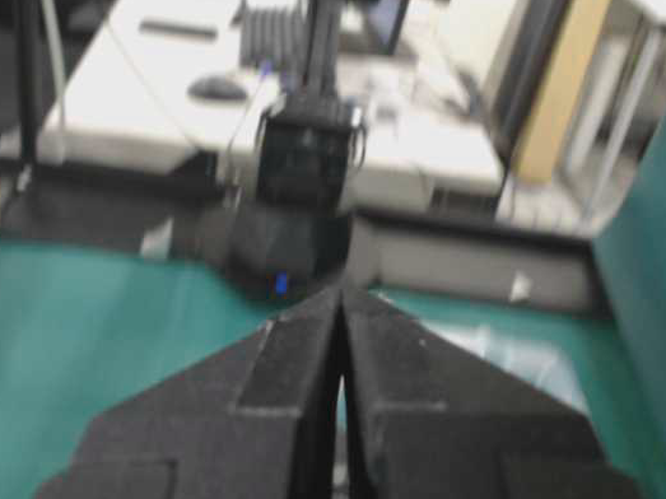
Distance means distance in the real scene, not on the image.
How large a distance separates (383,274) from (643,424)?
253mm

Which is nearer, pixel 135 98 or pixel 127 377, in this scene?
pixel 127 377

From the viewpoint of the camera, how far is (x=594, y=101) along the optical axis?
2604 millimetres

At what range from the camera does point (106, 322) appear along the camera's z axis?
651 mm

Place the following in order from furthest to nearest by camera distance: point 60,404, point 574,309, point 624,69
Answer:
point 624,69 > point 574,309 > point 60,404

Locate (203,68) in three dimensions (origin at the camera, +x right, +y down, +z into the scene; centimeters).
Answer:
(-17.1, -23.9, 109.9)

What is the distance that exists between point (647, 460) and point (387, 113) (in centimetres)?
59.5

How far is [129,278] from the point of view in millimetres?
700

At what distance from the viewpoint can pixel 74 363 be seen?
60.9 cm

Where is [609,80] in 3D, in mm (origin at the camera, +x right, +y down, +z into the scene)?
(857, -523, 2570)

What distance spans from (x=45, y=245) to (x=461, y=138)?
0.56 m

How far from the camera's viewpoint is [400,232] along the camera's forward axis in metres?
0.81

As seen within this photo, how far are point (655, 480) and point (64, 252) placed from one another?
0.51 m

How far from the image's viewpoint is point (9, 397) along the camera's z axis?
57.2 centimetres

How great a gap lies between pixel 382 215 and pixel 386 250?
49 mm

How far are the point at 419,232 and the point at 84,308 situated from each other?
333mm

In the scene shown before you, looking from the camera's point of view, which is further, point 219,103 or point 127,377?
point 219,103

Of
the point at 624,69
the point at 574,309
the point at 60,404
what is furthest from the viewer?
the point at 624,69

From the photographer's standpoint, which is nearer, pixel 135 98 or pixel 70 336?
pixel 70 336

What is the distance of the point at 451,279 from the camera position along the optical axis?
76.8 cm

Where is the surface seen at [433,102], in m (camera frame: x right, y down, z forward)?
(0.139, -0.203, 1.148)

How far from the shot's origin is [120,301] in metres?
0.68

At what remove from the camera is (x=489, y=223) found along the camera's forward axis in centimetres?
83.8
